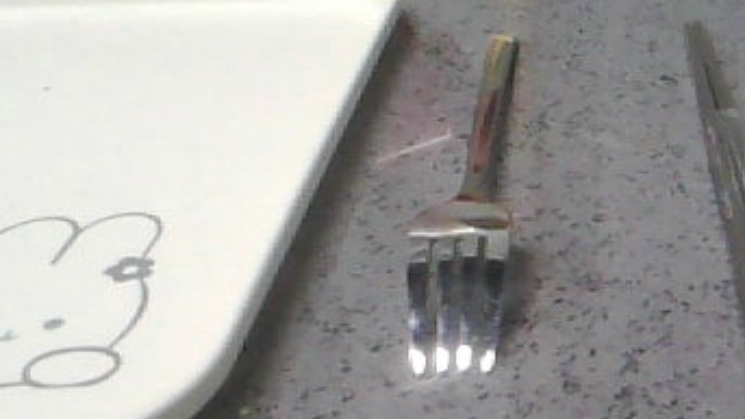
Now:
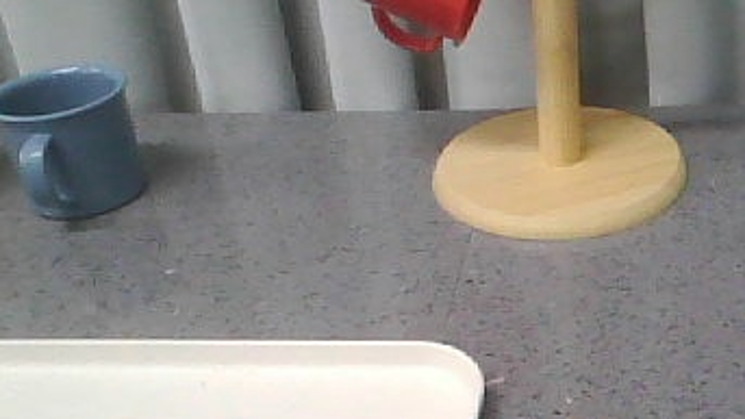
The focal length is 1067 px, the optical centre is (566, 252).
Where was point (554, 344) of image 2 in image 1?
out of view
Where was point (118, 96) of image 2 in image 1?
out of view
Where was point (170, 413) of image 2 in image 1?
[30, 44]
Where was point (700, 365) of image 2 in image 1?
out of view
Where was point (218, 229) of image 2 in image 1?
out of view
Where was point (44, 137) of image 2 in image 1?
out of view
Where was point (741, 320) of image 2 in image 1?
out of view
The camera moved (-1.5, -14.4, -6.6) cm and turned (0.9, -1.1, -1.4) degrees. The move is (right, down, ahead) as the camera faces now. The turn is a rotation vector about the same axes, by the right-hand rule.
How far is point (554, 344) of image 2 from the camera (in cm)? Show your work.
Match in image 1: out of view, so can't triangulate
Estimated depth ≈ 49.8 cm
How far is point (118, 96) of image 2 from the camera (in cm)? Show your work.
Match in image 1: out of view, so can't triangulate
Estimated depth ≈ 61.5 cm
